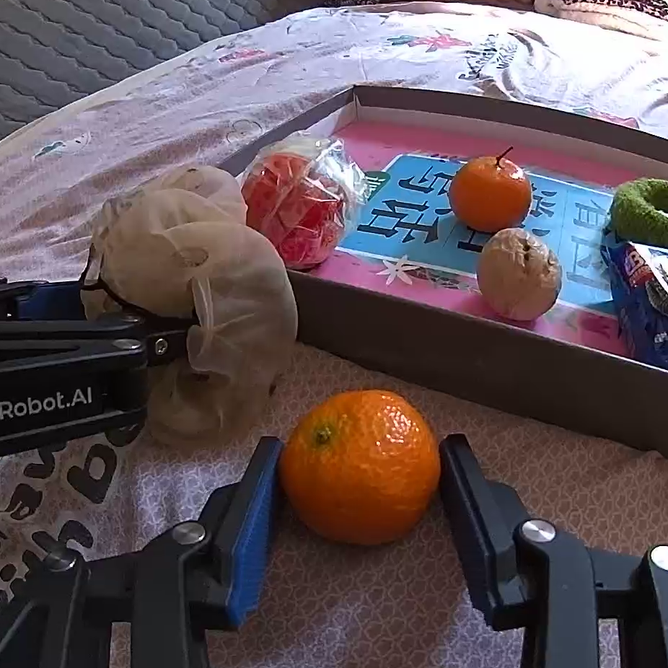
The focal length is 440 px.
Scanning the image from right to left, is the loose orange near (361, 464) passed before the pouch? Yes
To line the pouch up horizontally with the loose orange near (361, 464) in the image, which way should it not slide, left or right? Left
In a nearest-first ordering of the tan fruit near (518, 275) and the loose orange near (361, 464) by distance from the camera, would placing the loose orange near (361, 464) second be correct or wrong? Wrong
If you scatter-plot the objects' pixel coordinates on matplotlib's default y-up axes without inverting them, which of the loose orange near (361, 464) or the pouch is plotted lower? The pouch
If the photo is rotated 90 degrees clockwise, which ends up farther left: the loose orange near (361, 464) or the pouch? The loose orange
